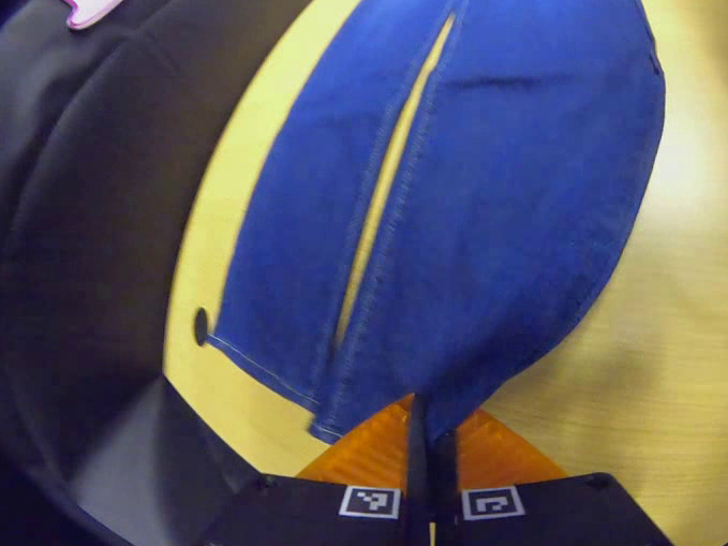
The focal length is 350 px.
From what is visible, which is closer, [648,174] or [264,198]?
[648,174]

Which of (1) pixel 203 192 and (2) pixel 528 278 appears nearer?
(2) pixel 528 278

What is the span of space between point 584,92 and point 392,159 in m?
0.14

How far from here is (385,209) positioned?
0.23 metres

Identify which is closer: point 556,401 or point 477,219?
point 556,401

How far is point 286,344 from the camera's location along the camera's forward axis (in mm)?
270

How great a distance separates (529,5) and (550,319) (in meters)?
0.29

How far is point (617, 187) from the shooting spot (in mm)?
135

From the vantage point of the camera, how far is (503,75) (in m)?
0.18

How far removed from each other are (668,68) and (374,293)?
0.27m

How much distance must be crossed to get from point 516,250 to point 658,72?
0.17m

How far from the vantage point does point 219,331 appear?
34.9 cm

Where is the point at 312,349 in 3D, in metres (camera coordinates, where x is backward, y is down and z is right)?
(-0.250, 0.064, -0.040)

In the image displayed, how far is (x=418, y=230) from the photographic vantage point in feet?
0.68

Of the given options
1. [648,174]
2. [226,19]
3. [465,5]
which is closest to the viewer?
[648,174]

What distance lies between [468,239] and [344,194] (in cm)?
11.3

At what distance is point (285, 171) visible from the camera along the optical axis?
0.32 metres

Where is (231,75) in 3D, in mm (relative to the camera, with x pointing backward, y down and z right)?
(-446, -351, -240)

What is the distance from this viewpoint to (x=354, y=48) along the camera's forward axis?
0.32 meters

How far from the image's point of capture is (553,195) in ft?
0.52

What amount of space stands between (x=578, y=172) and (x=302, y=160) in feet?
0.80

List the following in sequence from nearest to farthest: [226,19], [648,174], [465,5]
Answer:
[648,174]
[465,5]
[226,19]

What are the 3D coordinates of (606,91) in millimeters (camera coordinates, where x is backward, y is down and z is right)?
(-139, -124, 139)
